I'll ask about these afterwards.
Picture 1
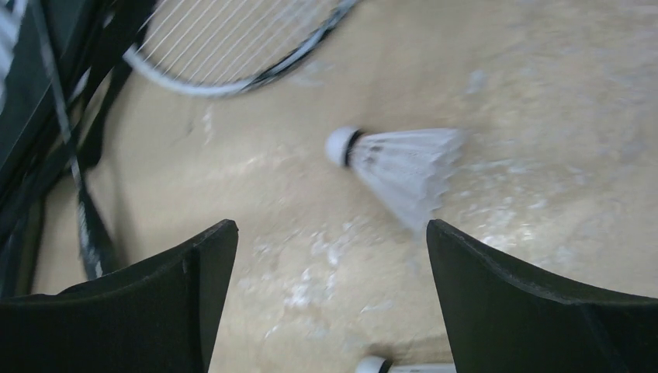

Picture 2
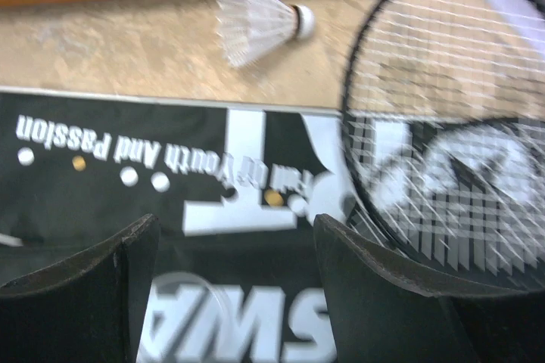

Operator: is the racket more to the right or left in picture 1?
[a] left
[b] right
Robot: a
